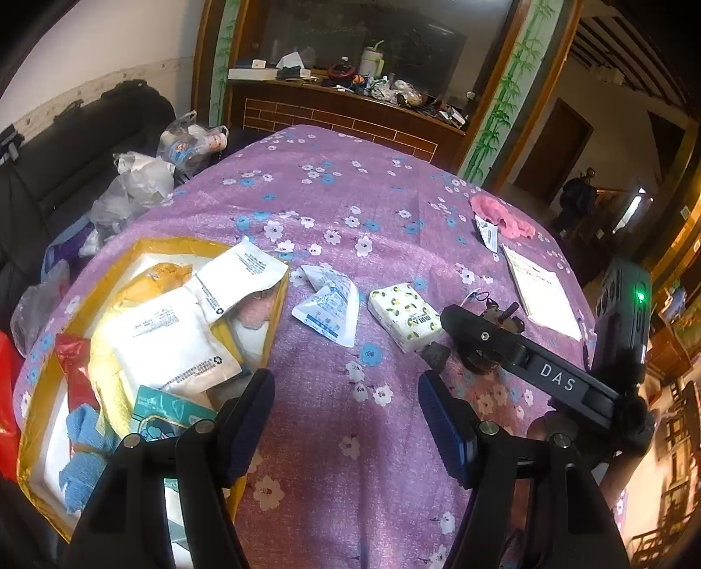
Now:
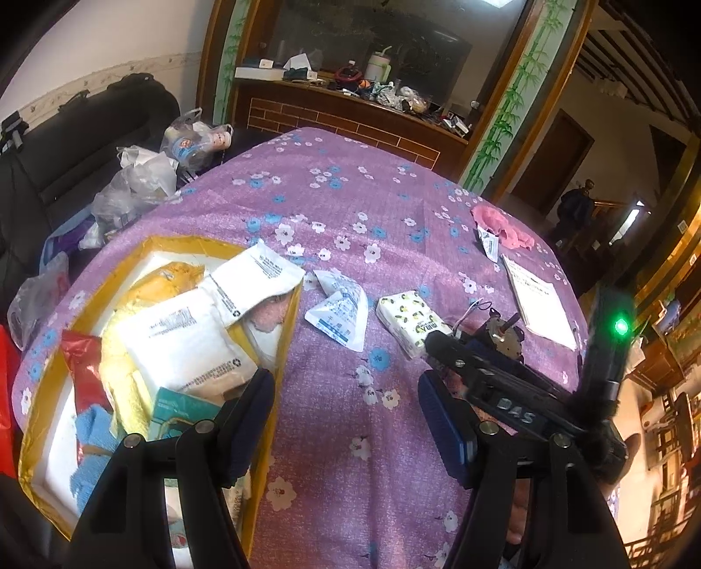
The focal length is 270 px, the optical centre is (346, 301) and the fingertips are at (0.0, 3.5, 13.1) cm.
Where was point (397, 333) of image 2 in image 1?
[388, 327]
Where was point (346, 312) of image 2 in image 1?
[334, 307]
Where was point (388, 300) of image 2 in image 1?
[380, 293]
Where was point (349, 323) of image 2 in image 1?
[338, 318]
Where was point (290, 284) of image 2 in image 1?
[273, 280]
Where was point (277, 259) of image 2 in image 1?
[261, 255]
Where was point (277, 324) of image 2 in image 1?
[265, 322]
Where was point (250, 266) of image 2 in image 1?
[235, 264]
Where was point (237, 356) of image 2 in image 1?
[218, 354]
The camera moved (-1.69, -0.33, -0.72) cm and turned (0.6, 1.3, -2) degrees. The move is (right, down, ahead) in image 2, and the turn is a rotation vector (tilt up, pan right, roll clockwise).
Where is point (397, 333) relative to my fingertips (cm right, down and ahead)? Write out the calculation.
Match in image 1: (388, 327)
Lens distortion: small
Corrected for the turn = (388, 327) rotated by (-0.6, -1.3, 2) degrees = (381, 331)
Shift in x = 381 − 397 = -16 px
Pixels from centre = 381 − 346 = 35 px
Depth = (focal length × move right − pixels from centre × move ahead) ÷ shift = (270 × (-1.69) − 35 × (-0.72)) ÷ (-16) = (-456.3 − (-25.2)) ÷ (-16) = -431.1 ÷ (-16) = 26.9 cm
Right of the camera = (x − centre x) × depth ÷ focal length = (397 − 346) × 26.9 ÷ 270 = 5.1 cm
Down from the camera = (y − centre y) × depth ÷ focal length = (333 − 301) × 26.9 ÷ 270 = 3.2 cm
Offset = (right, down, depth) − fingertips = (5.1, 3.2, 26.9) − (0.0, 3.5, 13.1) = (5.1, -0.3, 13.8) cm
Between the fingers? no
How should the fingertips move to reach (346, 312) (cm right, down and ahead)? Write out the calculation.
Match in image 1: (334, 307)
Lens distortion: small
Corrected for the turn = (334, 307) rotated by (-0.6, -1.3, 2) degrees = (328, 309)
Shift in x = 328 − 346 = -18 px
Pixels from centre = 328 − 346 = -18 px
Depth = (focal length × move right − pixels from centre × move ahead) ÷ shift = (270 × (-1.69) − (-18) × (-0.72)) ÷ (-18) = (-456.3 − 12.96) ÷ (-18) = -469.26 ÷ (-18) = 26.1 cm
Right of the camera = (x − centre x) × depth ÷ focal length = (346 − 346) × 26.1 ÷ 270 = 0.0 cm
Down from the camera = (y − centre y) × depth ÷ focal length = (312 − 301) × 26.1 ÷ 270 = 1.1 cm
Offset = (right, down, depth) − fingertips = (0.0, 1.1, 26.1) − (0.0, 3.5, 13.1) = (0.0, -2.4, 13.0) cm
Between the fingers? no
